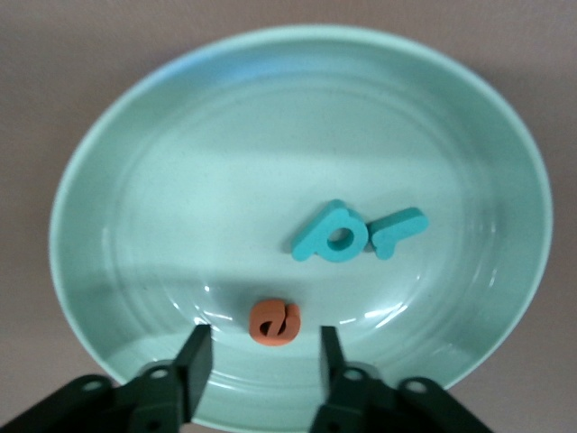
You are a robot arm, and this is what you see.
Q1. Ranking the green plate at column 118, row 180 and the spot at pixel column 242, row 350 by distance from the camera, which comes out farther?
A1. The spot at pixel column 242, row 350.

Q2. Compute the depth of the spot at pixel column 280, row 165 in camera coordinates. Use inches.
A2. 5.5 inches.

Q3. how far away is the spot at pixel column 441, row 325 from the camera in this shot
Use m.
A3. 0.176 metres.

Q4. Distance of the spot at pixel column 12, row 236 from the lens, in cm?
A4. 15.5 centimetres.

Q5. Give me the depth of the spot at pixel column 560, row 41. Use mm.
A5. 127 millimetres.

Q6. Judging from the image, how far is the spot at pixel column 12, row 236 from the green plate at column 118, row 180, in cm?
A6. 6.9 centimetres.

